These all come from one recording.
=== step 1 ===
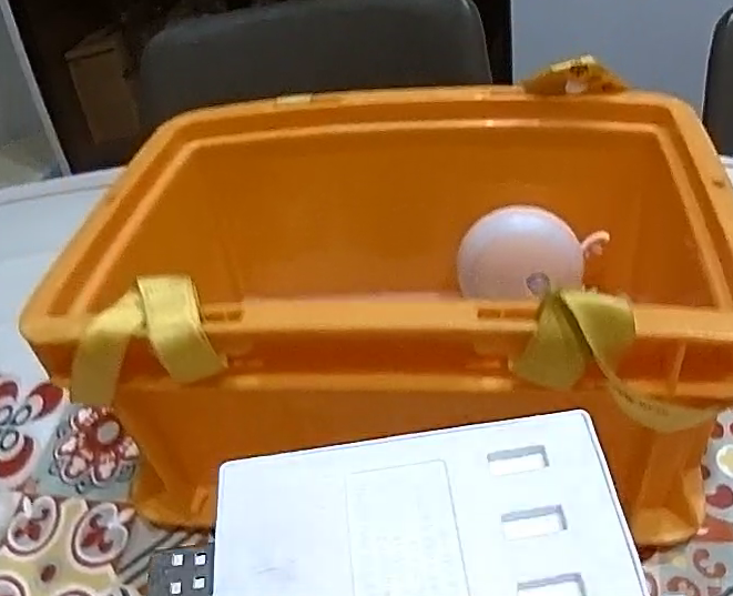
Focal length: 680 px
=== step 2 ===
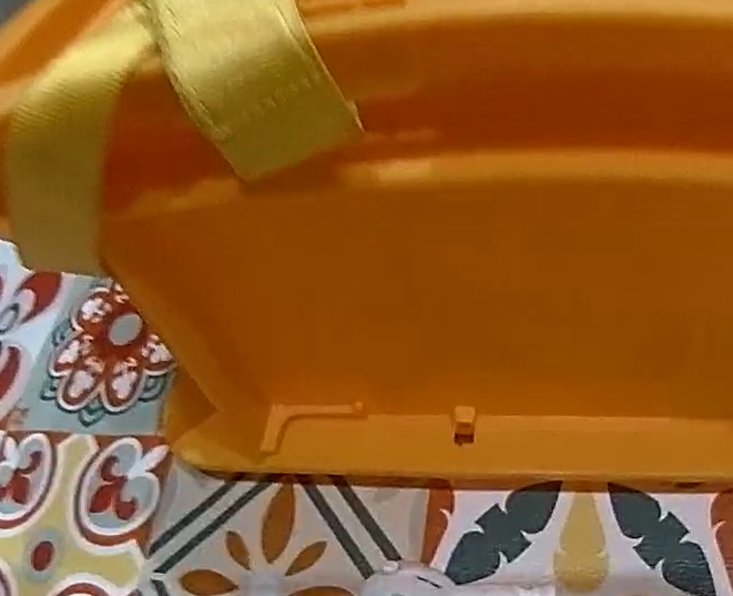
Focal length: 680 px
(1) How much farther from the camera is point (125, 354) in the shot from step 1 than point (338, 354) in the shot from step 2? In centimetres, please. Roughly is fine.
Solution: 7 centimeters
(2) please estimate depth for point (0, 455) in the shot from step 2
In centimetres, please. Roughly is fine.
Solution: 25 centimeters
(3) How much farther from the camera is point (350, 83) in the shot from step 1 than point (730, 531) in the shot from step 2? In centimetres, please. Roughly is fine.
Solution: 52 centimeters
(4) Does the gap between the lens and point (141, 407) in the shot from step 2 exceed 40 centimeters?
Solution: no
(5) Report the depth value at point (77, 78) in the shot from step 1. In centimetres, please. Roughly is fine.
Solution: 122 centimeters
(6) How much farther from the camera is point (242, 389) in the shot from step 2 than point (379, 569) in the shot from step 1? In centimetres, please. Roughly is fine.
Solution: 8 centimeters
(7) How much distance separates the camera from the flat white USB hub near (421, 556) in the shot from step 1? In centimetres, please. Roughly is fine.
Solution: 11 centimeters
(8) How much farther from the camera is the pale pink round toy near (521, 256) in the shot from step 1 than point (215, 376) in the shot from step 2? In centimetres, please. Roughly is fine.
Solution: 19 centimeters
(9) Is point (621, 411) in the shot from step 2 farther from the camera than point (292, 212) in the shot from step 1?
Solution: no
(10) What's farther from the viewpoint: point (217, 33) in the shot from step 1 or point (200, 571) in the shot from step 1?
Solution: point (217, 33) in the shot from step 1
